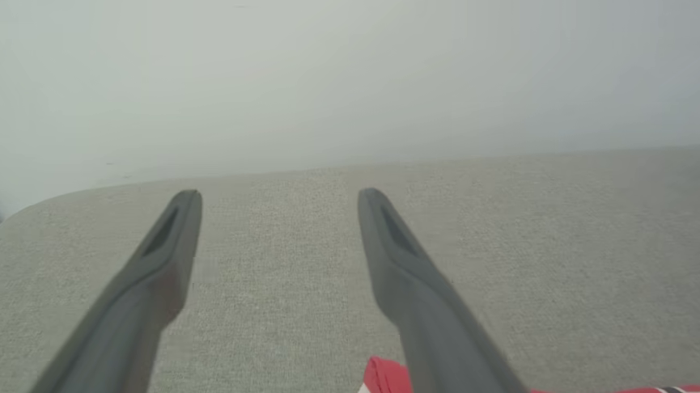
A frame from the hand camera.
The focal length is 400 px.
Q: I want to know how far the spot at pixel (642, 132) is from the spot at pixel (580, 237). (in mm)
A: Around 489 millimeters
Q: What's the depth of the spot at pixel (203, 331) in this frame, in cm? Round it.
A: Around 27 centimeters
